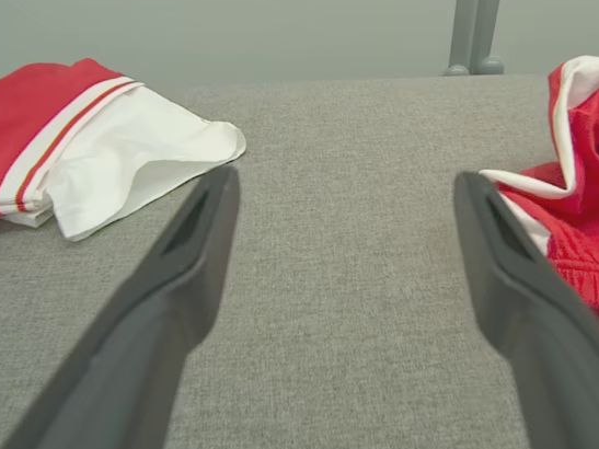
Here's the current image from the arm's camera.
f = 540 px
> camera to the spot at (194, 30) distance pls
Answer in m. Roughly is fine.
Roughly 0.67 m.
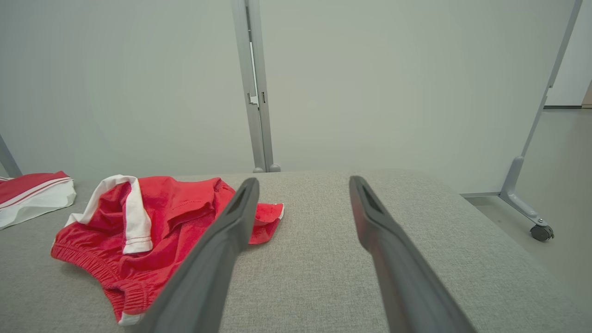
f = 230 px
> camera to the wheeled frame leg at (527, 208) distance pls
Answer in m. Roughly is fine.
Roughly 0.80 m.
